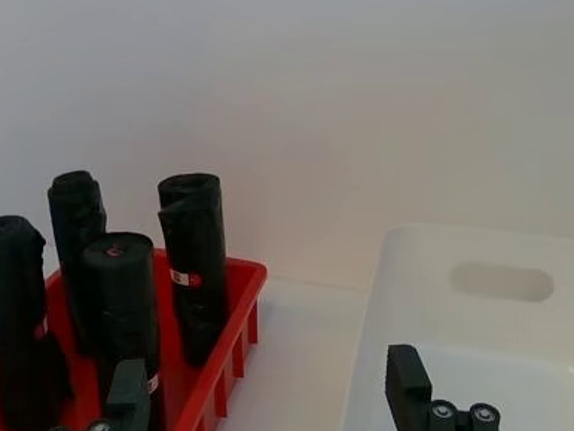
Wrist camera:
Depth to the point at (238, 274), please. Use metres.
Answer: It's 0.516 metres away.
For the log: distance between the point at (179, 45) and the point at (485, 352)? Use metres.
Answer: I get 0.388 metres.
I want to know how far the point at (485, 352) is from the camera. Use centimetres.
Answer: Around 50.4 centimetres.
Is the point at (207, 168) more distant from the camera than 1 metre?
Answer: No.
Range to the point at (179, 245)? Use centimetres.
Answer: I'd say 43.5 centimetres.
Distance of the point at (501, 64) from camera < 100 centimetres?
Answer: Yes.
